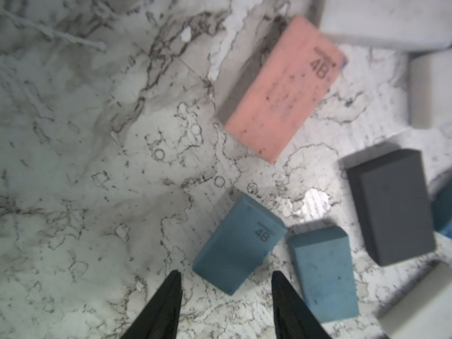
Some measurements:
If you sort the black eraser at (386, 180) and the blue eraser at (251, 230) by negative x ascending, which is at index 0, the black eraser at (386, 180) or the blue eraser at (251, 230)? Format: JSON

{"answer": "the black eraser"}

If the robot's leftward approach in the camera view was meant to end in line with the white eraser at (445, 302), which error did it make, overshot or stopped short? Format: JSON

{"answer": "overshot"}

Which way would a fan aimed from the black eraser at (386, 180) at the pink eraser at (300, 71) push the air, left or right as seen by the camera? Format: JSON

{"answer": "left"}

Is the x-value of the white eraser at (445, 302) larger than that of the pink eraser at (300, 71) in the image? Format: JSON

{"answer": "yes"}

